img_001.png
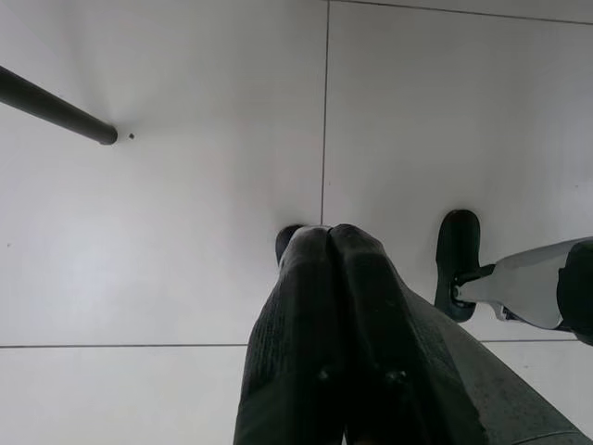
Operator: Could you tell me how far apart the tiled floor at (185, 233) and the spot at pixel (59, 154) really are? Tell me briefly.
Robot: approx 22.2 cm
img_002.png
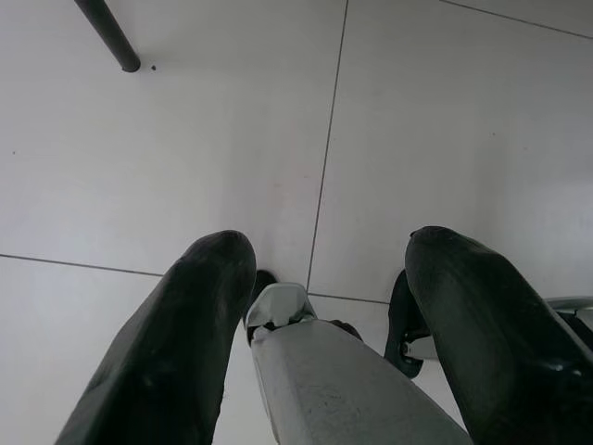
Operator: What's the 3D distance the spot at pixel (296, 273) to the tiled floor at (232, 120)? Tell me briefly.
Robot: Roughly 28.2 cm in a straight line.
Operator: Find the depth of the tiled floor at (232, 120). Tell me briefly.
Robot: It's about 62.3 cm away.
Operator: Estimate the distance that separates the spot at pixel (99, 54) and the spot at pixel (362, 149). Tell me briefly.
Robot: 46.0 cm
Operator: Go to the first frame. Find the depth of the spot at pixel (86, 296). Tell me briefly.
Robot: 58.1 cm from the camera.
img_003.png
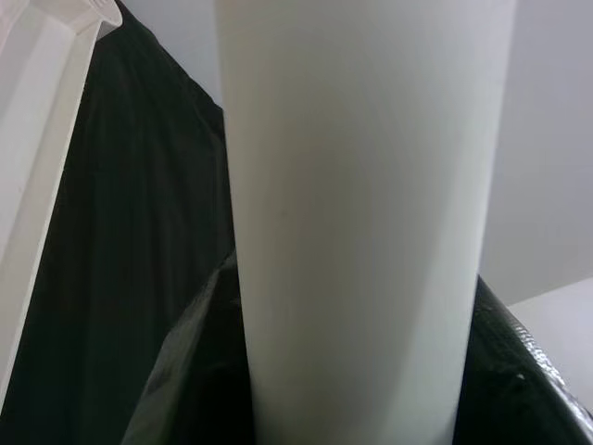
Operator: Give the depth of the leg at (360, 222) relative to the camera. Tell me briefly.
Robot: Close to 5.2 cm.
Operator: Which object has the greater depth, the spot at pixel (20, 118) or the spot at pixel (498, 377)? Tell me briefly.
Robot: The spot at pixel (20, 118) sits farther back.
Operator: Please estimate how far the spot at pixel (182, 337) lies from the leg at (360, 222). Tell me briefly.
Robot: About 3.5 cm, straight-line.
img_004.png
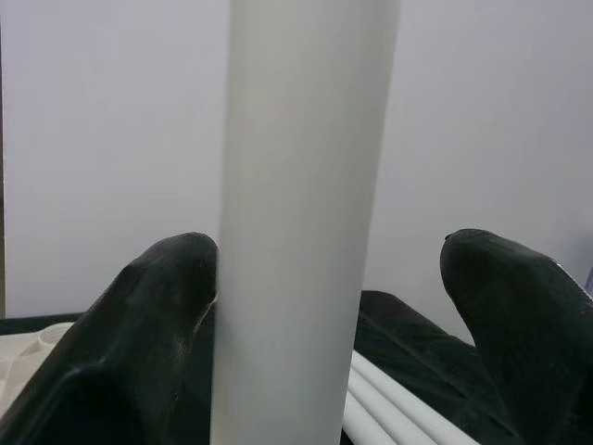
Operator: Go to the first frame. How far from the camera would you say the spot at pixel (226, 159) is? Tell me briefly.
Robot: Somewhere near 58.4 cm.
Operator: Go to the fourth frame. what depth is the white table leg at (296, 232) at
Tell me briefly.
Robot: 7.8 cm or so.
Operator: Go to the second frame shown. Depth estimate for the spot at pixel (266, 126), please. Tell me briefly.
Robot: 63.2 cm from the camera.
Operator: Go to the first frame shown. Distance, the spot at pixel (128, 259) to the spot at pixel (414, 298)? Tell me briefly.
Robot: Close to 59.4 cm.
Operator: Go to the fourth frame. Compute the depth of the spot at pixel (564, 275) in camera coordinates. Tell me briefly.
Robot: That's 6.8 cm.
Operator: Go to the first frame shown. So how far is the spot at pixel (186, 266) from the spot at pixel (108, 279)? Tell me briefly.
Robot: That's roughly 12.3 cm.
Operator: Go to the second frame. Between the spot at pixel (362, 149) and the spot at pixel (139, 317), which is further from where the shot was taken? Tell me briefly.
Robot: The spot at pixel (362, 149), it's more distant.
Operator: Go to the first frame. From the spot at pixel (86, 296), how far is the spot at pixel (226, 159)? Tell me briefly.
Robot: I'd say 31.0 cm.
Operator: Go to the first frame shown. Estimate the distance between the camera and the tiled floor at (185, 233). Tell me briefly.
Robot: It's about 58.9 cm away.
